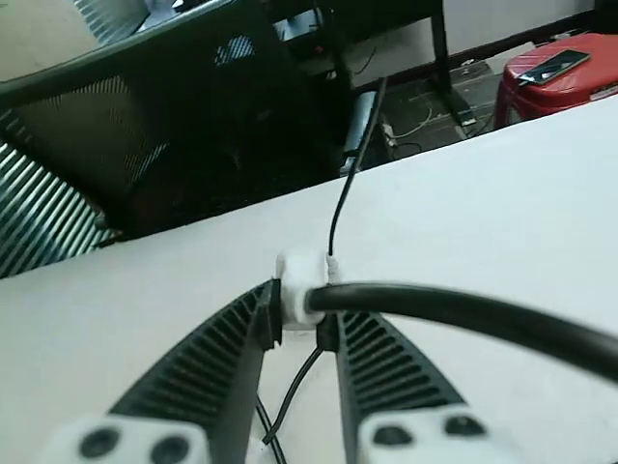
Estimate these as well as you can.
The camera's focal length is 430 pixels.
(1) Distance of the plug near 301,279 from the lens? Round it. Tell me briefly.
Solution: Looking through the camera, the plug near 301,279 is about 13 centimeters away.
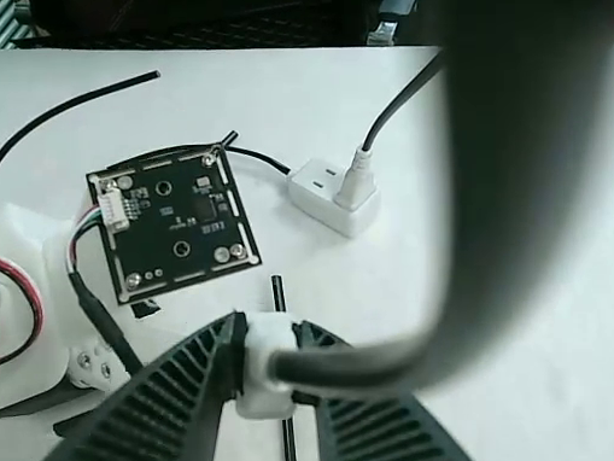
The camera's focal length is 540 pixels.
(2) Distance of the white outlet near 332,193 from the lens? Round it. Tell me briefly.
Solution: Looking through the camera, the white outlet near 332,193 is about 32 centimeters away.
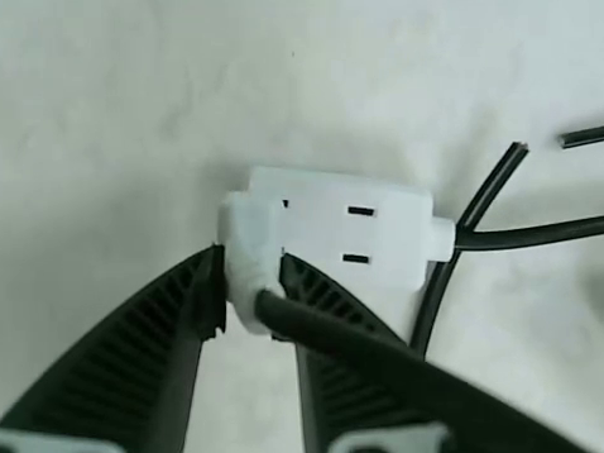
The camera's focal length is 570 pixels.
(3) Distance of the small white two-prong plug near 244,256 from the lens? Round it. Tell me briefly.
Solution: Looking through the camera, the small white two-prong plug near 244,256 is about 13 centimeters away.
